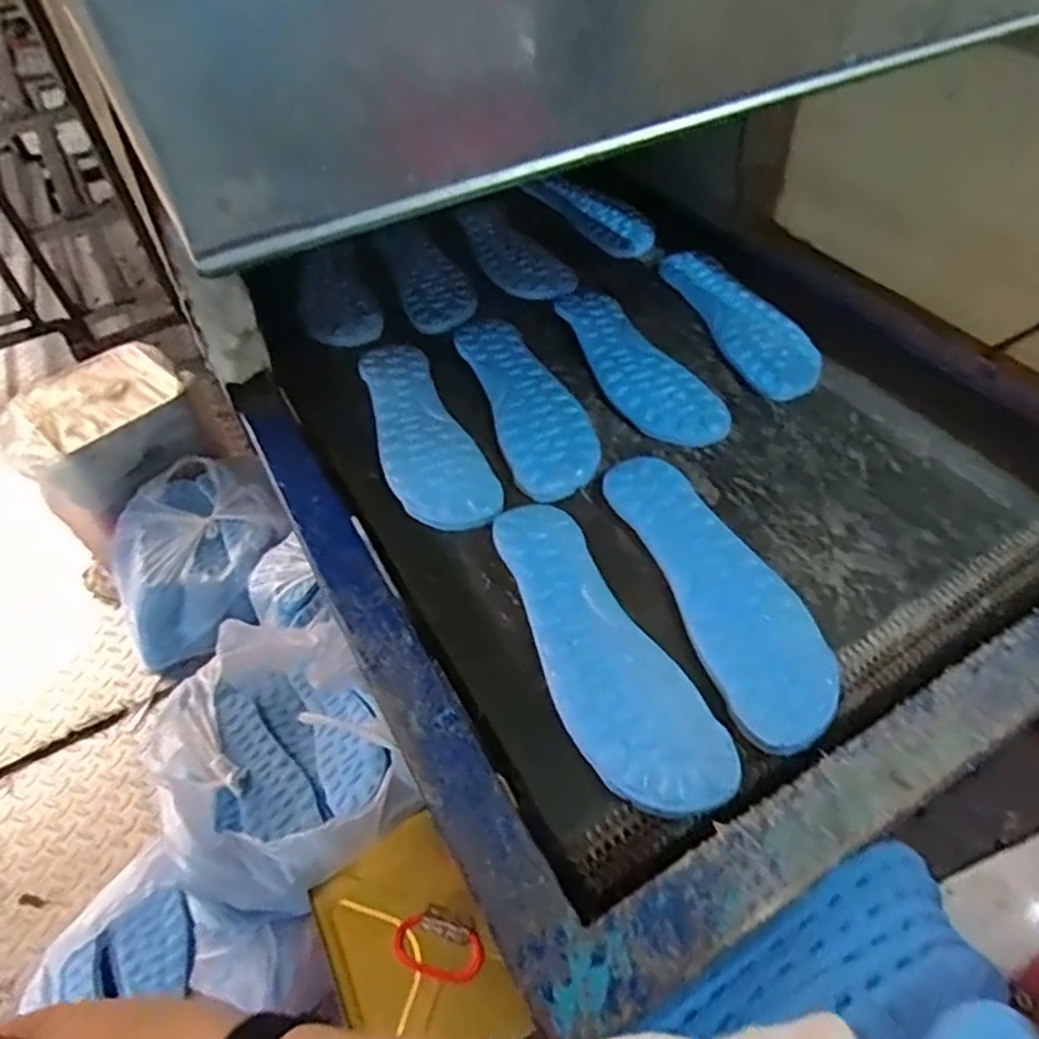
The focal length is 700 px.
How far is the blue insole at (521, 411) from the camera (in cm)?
62.9
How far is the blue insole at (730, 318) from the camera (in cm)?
69.4
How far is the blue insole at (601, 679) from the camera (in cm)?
46.3
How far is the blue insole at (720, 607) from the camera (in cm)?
49.3
